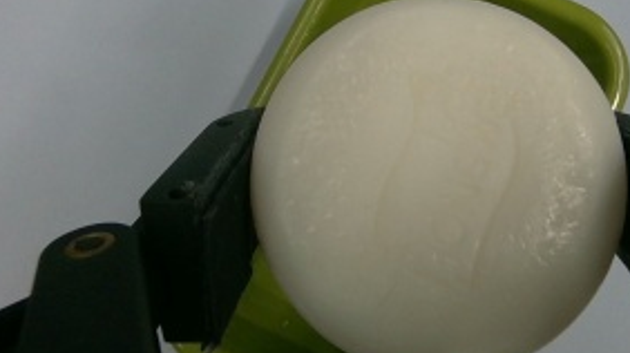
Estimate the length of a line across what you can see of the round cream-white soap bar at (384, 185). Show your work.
Real size ≈ 5.9 cm
Endpoints: (253, 185), (624, 185)
Size in the image = 624 − 253 = 371 px
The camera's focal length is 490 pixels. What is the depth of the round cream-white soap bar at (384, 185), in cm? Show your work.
Depth = focal length × real size / size in the image = 490 × 5.9 / 371 = 7.8 cm
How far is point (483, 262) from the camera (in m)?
0.07
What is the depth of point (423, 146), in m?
0.07
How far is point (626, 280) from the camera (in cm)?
16.1
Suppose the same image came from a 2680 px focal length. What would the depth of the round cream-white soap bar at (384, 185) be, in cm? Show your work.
Depth = focal length × real size / size in the image = 2680 × 5.9 / 371 = 42.6 cm
